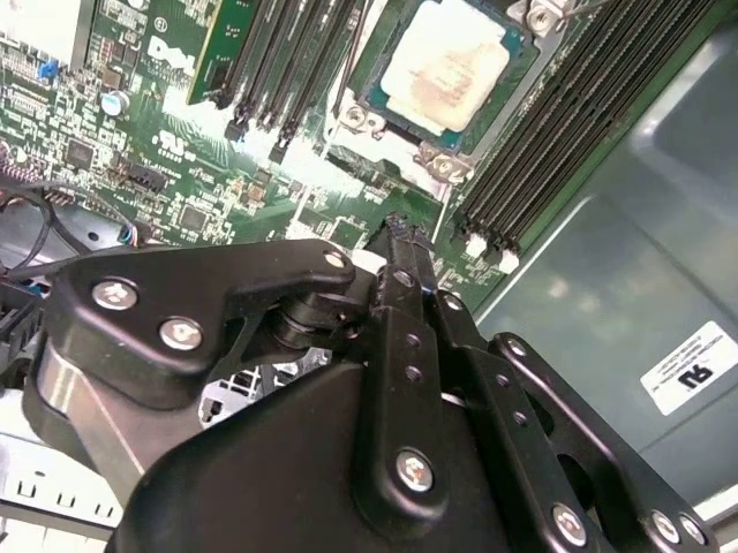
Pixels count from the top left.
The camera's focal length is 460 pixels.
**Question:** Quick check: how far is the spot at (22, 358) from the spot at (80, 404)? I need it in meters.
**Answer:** 0.202 meters.

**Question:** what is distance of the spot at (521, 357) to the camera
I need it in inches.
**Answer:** 4.5 inches.

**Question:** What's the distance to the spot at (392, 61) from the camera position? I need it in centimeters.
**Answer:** 18.5 centimeters.

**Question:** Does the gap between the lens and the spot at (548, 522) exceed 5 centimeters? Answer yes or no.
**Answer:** Yes.

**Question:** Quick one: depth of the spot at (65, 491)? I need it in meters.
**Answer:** 0.229 meters.

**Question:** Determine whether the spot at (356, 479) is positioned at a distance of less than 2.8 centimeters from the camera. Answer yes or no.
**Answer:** No.

